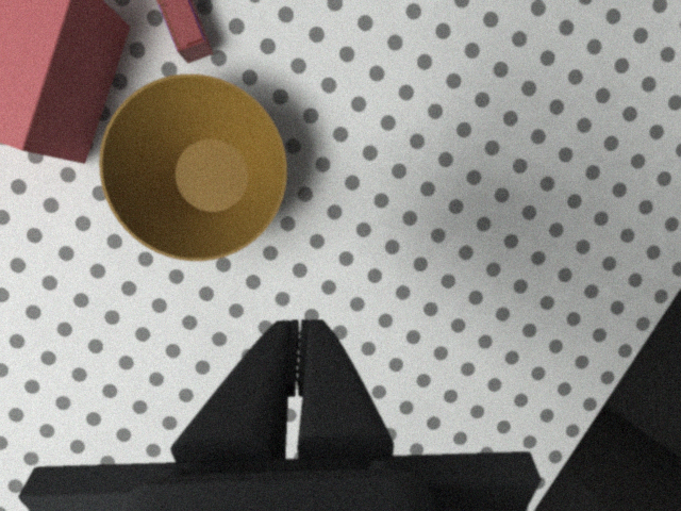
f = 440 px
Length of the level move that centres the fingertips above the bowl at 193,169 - 0.08 m
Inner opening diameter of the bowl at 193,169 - 0.09 m
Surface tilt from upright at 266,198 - 33 degrees
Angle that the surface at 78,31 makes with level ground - 90 degrees
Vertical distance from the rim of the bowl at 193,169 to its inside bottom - 0.04 m
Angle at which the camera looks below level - 84 degrees
